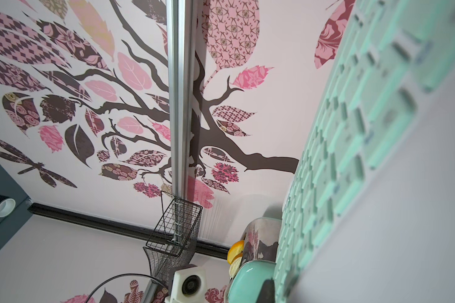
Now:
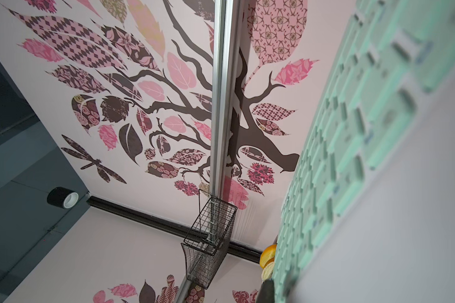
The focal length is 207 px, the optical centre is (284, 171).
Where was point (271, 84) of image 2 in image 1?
[230, 88]
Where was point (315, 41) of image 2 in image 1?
[268, 50]
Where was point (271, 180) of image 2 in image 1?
[236, 179]
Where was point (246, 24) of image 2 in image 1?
[201, 30]
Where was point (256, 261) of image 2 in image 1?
[225, 257]
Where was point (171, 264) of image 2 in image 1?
[132, 268]
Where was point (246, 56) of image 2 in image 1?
[203, 60]
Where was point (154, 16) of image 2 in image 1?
[100, 15]
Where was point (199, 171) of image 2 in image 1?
[160, 172]
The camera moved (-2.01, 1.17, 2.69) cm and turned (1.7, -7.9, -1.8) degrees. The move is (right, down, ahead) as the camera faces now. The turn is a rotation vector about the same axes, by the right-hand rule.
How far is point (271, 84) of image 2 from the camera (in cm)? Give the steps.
Same point in image 1: (230, 88)
Lens distortion: small, but non-square pixels can throw off triangulation
Depth by eye ≈ 39.0 cm
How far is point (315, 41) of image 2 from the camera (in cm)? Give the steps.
Same point in image 1: (268, 50)
Lens distortion: small, but non-square pixels can throw off triangulation
Depth by eye ≈ 32.7 cm
